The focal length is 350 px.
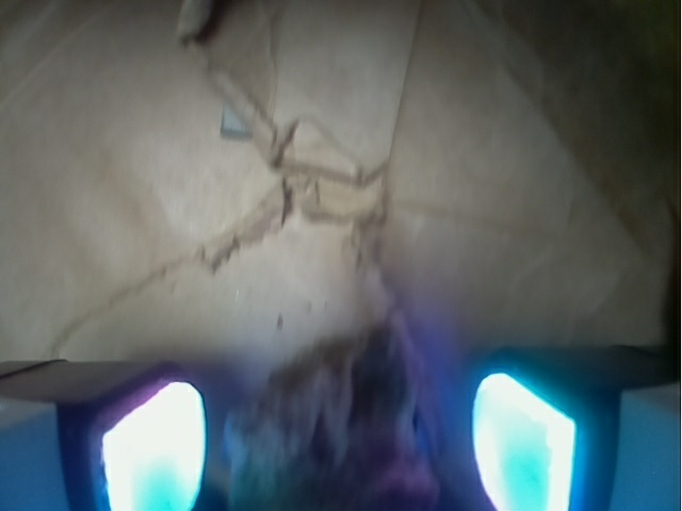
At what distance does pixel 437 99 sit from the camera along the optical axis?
0.237ft

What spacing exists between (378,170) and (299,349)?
0.042 meters

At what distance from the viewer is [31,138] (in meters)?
0.080

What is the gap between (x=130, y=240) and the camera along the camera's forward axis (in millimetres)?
79

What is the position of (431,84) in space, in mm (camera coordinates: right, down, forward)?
(22, -37, 72)

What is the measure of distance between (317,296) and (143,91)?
62 millimetres

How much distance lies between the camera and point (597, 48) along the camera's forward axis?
6.9 centimetres

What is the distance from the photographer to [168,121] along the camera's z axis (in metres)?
0.078

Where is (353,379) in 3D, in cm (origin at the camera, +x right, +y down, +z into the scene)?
(0.6, 2.4, 7.2)

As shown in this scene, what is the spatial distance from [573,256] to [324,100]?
61 millimetres

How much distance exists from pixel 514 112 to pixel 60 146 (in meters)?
0.103

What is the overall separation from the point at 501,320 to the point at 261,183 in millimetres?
58

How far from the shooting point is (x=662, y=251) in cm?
6.8

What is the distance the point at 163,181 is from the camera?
0.078 m

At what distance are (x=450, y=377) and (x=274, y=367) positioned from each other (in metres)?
0.037

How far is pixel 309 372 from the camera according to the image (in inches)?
2.89

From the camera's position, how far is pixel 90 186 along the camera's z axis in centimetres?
7.9

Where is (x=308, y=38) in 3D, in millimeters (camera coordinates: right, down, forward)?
(-3, -48, 74)
